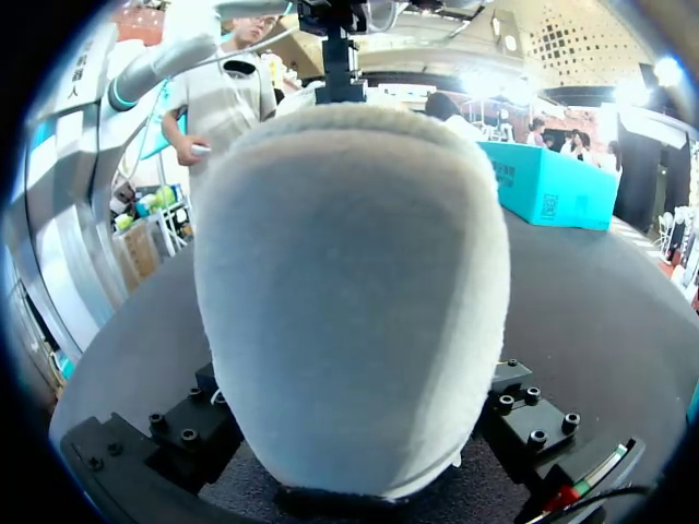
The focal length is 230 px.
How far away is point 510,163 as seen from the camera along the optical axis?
36.0cm

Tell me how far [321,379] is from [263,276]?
0.021 metres

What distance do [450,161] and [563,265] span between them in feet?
0.952

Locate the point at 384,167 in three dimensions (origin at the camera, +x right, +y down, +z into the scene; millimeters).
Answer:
(3, -17, 36)

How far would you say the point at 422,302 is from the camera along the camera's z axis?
1.51 inches

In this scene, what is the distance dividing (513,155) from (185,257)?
62.6cm

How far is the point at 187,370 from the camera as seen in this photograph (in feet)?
0.393

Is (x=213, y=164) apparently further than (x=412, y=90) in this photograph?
No

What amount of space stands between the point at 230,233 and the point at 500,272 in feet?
0.179

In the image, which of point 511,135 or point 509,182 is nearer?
point 509,182

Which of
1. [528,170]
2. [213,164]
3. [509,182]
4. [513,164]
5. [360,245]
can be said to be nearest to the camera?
[360,245]

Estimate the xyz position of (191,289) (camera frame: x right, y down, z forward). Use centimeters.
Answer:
(-20.2, 2.4, 21.2)

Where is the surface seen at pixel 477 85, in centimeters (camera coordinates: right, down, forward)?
(257.6, -418.4, 351.9)

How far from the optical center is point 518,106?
3404 mm

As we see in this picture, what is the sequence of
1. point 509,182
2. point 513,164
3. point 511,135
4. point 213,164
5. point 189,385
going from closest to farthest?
point 189,385 < point 513,164 < point 509,182 < point 213,164 < point 511,135

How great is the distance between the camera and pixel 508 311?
0.527 feet

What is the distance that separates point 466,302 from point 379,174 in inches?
1.10

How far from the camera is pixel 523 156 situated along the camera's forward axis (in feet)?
1.020

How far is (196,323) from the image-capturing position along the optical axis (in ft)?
0.540

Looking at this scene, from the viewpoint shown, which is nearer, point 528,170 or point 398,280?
point 398,280

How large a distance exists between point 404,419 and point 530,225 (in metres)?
0.417

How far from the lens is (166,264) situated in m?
0.277

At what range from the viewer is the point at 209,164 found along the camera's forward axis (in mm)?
622
